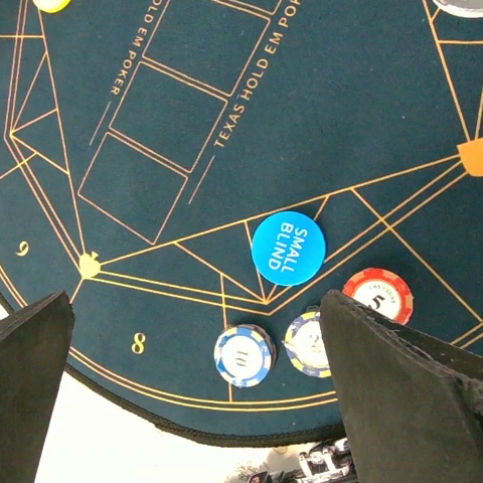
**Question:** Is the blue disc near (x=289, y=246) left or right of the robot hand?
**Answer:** right

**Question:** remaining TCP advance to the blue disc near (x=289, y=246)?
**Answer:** 10.6 centimeters

